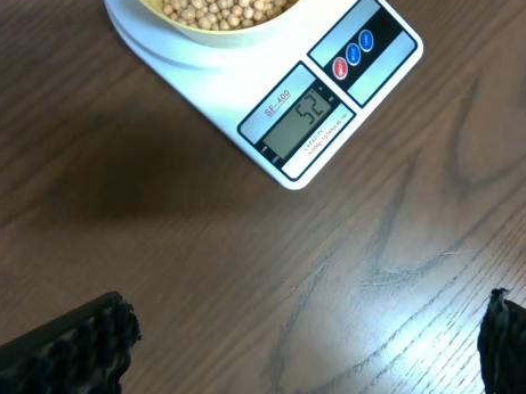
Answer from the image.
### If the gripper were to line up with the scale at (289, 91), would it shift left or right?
Left.

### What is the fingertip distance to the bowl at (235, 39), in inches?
About 7 inches.

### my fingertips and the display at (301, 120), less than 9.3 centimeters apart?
No.

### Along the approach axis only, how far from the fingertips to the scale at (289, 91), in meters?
About 0.19 meters.

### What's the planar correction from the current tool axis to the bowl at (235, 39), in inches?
Left by 2 inches, then up by 2 inches.

